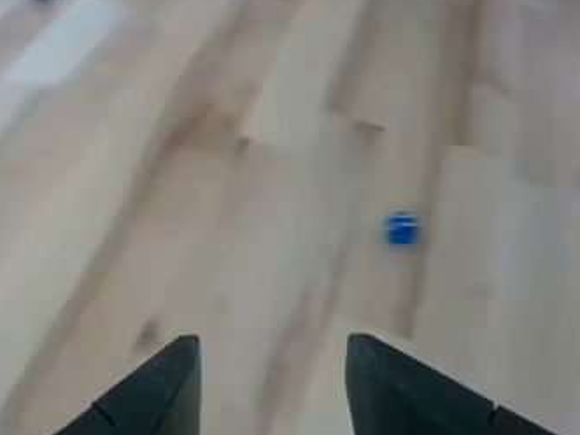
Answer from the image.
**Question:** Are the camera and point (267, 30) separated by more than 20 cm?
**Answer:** Yes.

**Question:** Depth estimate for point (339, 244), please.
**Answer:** 33.0 cm.

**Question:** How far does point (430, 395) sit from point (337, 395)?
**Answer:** 20.0 cm.

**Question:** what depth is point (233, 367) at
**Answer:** 27.3 cm.

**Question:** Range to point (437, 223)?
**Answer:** 34.8 cm.

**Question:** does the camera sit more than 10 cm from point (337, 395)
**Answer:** Yes.

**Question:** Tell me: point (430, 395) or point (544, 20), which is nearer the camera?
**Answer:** Point (430, 395).

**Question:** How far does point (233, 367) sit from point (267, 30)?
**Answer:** 28.6 cm.

